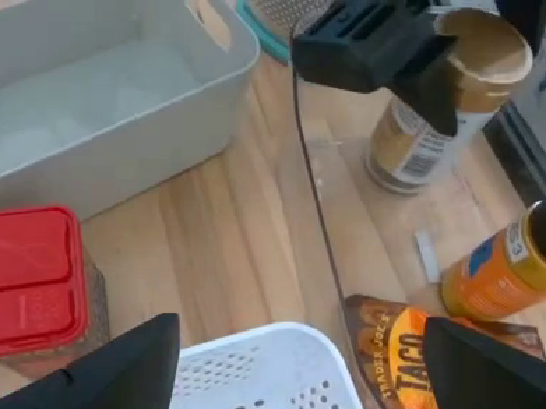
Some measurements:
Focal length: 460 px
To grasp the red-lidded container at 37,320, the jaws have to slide left.
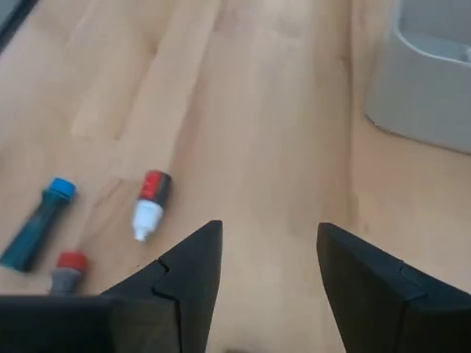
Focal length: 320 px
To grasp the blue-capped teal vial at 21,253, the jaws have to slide left.
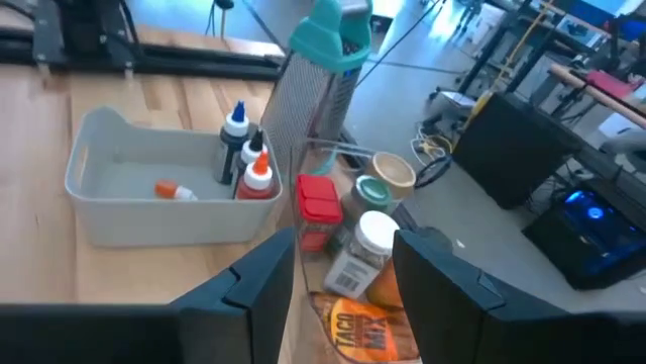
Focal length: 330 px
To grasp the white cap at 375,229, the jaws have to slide right.
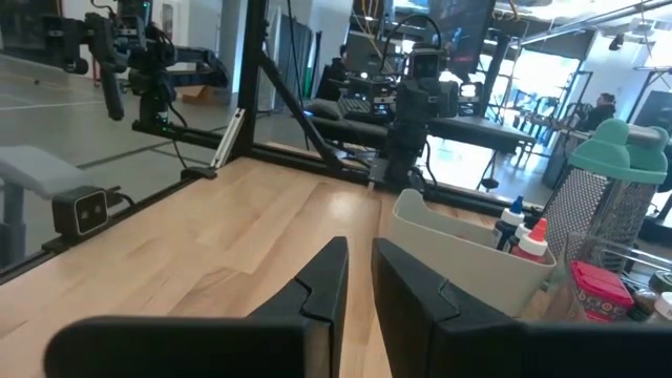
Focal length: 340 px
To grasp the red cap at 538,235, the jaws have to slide right.
